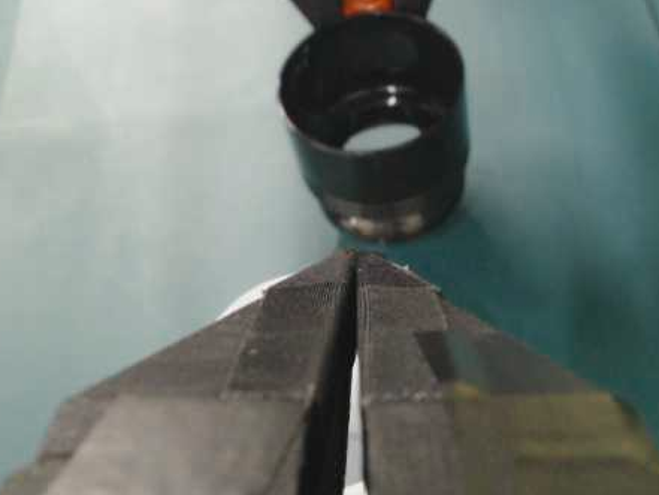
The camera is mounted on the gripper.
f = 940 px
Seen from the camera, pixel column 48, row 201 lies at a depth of 46 centimetres.
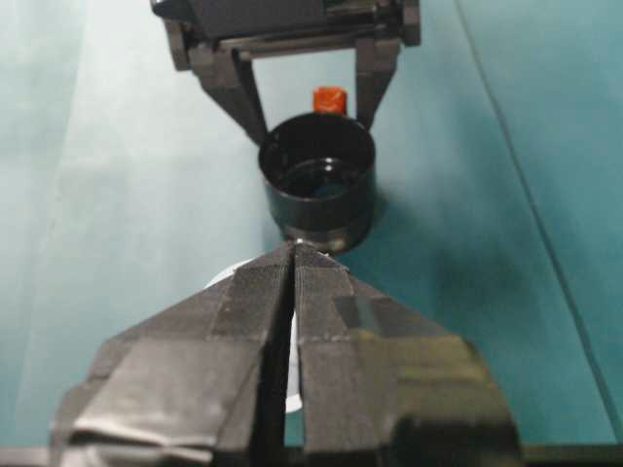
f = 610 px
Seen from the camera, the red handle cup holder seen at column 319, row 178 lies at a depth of 43 centimetres.
